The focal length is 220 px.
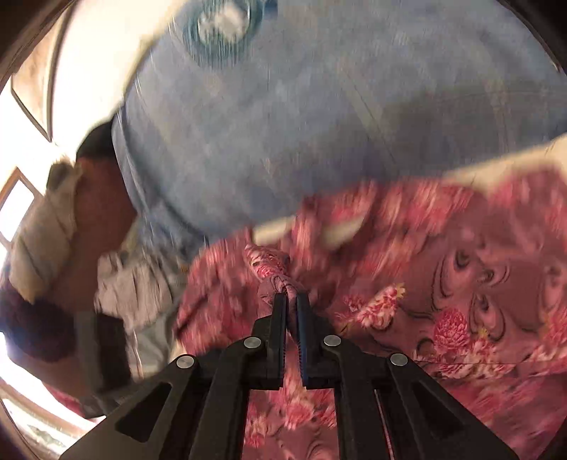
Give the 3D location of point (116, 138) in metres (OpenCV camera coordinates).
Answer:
(-0.388, -0.235, 0.346)

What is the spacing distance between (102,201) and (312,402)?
0.690m

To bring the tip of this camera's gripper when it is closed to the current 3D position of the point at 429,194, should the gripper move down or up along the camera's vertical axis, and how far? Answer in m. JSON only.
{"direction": "up", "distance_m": 0.080}

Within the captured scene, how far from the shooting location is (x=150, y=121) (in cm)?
27.8

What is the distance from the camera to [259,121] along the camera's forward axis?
0.233 m

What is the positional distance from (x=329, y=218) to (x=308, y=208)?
3.7cm

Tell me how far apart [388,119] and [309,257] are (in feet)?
0.561

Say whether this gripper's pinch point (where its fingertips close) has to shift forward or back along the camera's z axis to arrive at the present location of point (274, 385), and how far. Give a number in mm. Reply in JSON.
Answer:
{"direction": "back", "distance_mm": 68}

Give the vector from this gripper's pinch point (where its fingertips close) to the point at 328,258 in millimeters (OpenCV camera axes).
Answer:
(43, -19, 86)

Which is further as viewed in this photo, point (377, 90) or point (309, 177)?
point (309, 177)

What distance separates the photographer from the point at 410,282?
0.463 feet

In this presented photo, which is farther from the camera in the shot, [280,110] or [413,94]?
[280,110]

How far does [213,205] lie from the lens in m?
0.341

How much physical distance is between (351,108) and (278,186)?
139 mm

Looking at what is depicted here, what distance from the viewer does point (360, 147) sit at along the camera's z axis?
21.5 cm

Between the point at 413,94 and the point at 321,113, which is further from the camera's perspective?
the point at 321,113

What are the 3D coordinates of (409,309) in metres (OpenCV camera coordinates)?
(0.088, 0.049, 0.132)

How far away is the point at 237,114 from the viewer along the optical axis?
0.773 ft

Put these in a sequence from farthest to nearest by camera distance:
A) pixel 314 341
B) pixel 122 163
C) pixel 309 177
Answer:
pixel 122 163, pixel 309 177, pixel 314 341

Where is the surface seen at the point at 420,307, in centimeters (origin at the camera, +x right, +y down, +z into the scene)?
(9.5, 4.7, 12.7)

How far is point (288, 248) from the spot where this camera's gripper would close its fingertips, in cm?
13.9

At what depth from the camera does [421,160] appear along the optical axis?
19.4 cm

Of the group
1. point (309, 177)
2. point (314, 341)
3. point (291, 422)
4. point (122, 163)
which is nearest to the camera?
point (314, 341)

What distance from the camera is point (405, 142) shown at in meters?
0.189

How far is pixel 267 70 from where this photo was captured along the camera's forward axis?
0.616 ft

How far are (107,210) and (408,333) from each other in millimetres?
720

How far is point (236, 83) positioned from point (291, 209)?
0.186 metres
